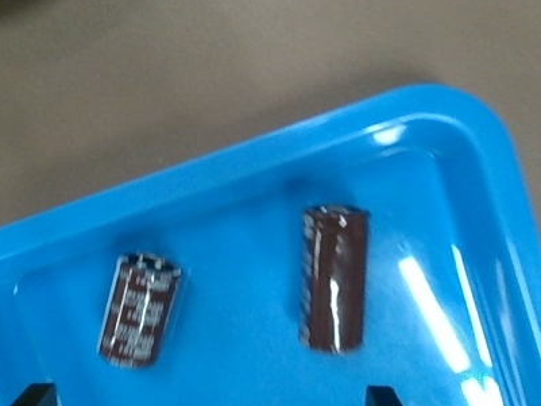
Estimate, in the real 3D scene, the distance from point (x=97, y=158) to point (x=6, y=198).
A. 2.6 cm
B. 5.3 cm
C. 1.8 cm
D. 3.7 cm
B
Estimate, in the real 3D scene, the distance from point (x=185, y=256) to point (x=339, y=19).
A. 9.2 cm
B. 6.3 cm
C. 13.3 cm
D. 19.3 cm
C
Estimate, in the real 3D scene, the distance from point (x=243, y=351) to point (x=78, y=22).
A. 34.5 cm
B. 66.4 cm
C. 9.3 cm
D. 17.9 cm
D
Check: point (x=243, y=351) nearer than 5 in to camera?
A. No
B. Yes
A
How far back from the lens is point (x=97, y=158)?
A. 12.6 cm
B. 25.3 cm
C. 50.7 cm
B
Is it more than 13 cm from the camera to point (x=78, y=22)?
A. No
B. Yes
B
